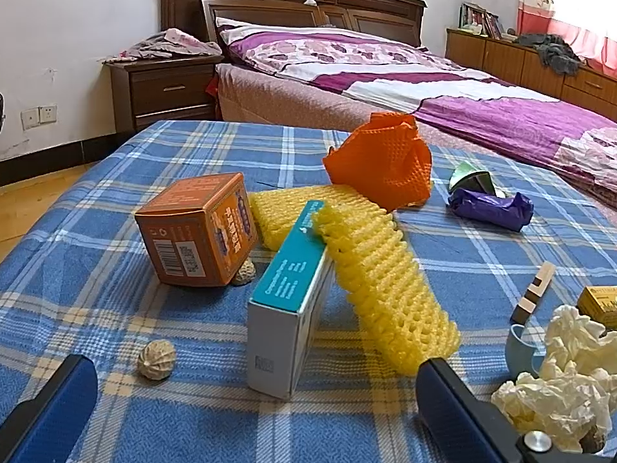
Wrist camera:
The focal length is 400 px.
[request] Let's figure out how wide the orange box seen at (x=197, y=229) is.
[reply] around 6 centimeters
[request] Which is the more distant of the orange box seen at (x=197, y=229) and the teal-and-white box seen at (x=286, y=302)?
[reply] the orange box
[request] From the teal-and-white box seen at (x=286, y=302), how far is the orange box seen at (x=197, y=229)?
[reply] around 7 centimeters
